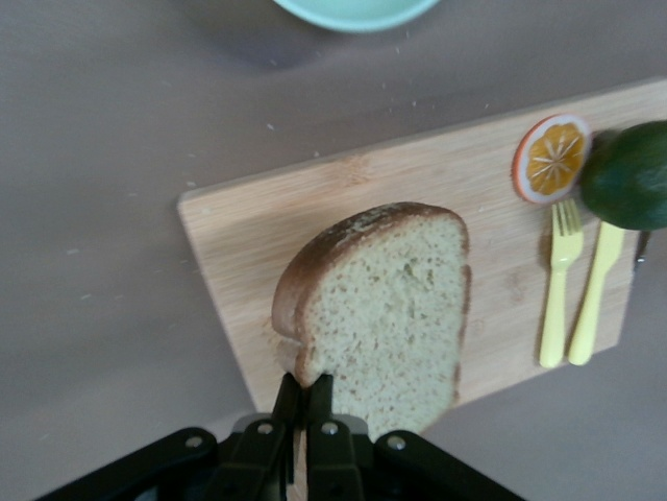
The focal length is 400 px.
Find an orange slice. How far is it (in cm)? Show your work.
Position in the image: (552, 153)
Opposite edges: (530, 200), (569, 115)
Apparent span = sqrt((569 - 530)^2 + (200 - 115)^2) = 94 px
Actual span: about 5.7 cm
Depth = focal length * actual span / apparent span = 400 * 5.7 / 94 = 24.3 cm
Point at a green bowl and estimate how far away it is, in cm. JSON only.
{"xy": [350, 16], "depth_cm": 17.3}
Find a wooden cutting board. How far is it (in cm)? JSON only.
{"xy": [246, 224], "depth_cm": 22.9}
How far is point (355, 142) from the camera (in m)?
0.240
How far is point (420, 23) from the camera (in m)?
0.221
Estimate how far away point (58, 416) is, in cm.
26.5
